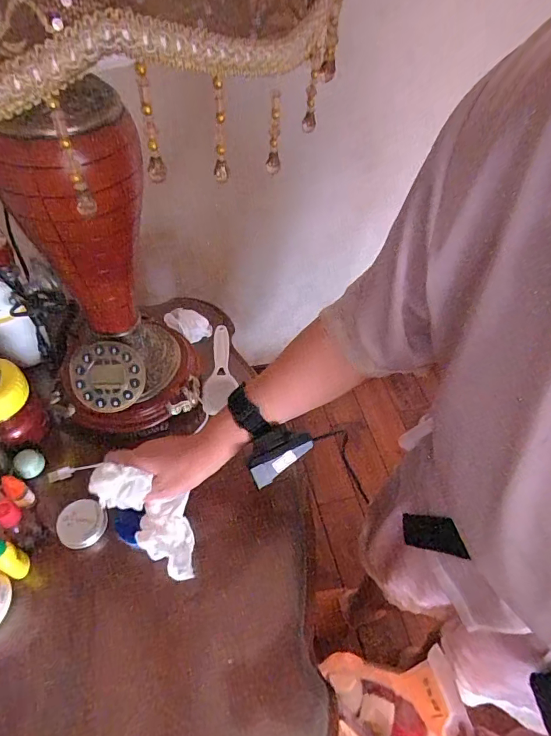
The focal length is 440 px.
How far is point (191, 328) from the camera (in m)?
0.69
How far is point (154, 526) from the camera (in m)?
0.45
